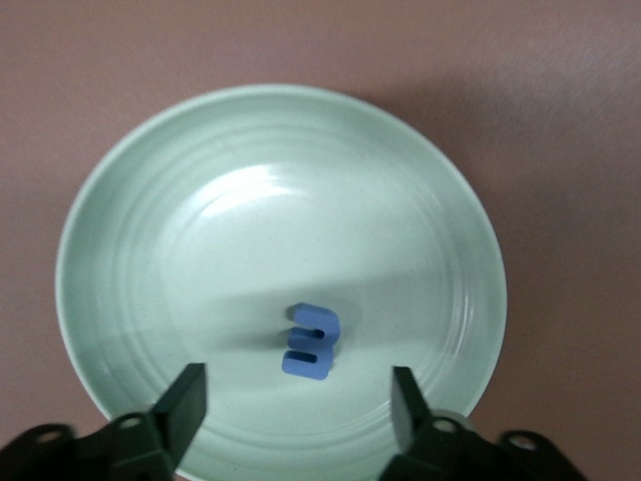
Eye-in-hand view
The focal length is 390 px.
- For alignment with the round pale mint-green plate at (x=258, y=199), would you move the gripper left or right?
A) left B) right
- A
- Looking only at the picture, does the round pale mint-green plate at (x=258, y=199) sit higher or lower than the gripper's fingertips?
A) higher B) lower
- A
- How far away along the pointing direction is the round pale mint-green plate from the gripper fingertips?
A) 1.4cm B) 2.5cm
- B
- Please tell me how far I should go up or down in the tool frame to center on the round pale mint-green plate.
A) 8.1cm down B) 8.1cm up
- B
